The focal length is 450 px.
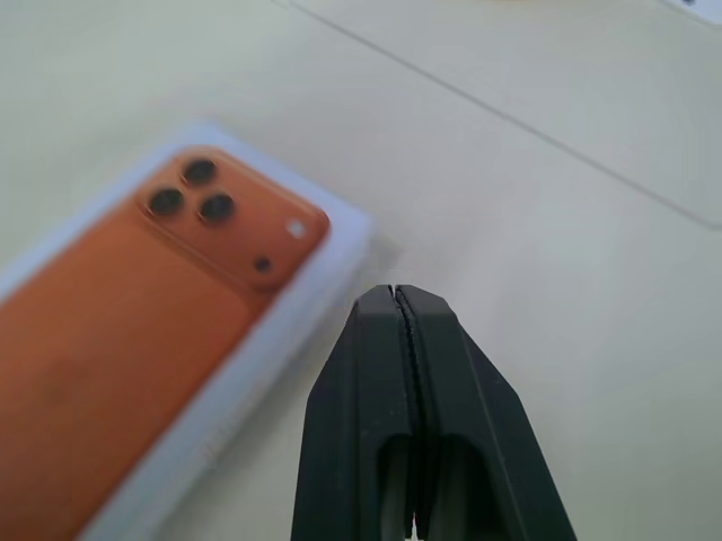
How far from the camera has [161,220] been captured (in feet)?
0.535

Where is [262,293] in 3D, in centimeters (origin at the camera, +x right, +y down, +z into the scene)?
(-3.2, 0.8, 15.6)

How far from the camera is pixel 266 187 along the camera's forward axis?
0.572ft

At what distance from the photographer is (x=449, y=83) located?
27.7 cm

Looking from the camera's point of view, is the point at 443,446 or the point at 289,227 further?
the point at 289,227

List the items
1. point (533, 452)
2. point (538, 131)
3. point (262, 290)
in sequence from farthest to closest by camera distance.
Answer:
point (538, 131), point (262, 290), point (533, 452)

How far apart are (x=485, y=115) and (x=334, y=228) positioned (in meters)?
0.144

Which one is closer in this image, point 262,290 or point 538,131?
point 262,290

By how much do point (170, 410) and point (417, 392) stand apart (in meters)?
0.097

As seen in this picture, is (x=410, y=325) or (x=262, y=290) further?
(x=262, y=290)

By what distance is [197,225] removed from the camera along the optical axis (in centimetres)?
16.3

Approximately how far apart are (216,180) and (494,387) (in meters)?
0.141

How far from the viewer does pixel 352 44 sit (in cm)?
28.7

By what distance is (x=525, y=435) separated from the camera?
6.0 cm

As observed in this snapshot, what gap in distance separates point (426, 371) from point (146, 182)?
148mm

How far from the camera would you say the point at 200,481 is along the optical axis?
0.469 ft

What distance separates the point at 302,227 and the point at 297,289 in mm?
24

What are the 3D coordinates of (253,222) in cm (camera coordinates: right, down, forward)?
(-3.8, -1.8, 16.6)

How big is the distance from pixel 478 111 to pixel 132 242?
20.7 cm

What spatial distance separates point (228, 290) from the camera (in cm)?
15.5

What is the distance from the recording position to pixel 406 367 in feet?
0.225

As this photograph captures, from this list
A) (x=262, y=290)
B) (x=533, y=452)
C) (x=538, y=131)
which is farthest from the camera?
(x=538, y=131)

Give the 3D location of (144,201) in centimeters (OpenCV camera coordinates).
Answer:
(-7.9, -2.6, 16.7)
